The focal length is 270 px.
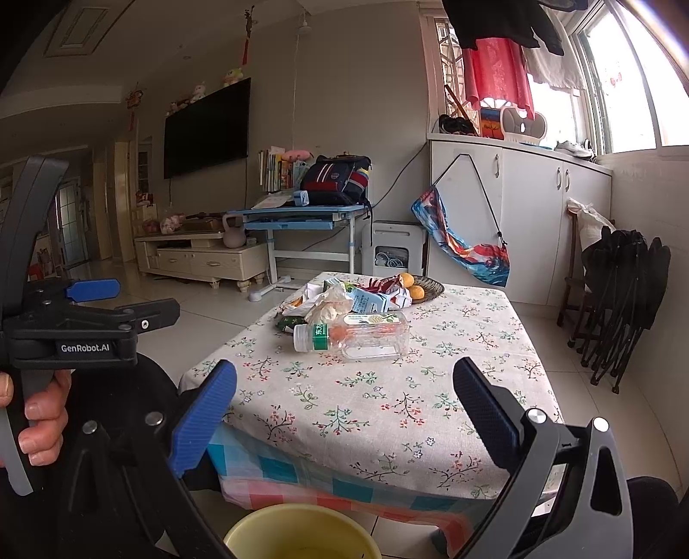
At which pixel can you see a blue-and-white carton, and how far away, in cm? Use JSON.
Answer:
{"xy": [370, 301], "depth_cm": 46.0}

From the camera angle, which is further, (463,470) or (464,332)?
(464,332)

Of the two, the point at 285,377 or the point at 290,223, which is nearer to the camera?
the point at 285,377

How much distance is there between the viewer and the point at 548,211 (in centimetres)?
109.3

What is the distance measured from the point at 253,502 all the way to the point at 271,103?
2.177 metres

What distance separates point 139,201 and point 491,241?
11.050ft

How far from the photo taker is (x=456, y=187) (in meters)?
1.240

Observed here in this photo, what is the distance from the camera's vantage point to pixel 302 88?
146.7 cm

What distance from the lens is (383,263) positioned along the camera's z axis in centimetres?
153.3

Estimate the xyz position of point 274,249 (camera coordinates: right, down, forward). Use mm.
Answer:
(-477, -271, 1773)

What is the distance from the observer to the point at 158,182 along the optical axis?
2.212 meters

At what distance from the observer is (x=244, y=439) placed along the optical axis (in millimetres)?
292

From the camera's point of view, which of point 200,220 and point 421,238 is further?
point 200,220

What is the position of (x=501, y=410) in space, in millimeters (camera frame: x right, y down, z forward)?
(53, 41, 71)

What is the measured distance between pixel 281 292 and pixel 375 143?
3.846 feet

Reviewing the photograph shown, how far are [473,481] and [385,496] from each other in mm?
116

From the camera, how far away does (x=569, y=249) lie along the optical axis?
1.103 metres

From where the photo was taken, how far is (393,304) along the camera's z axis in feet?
1.638
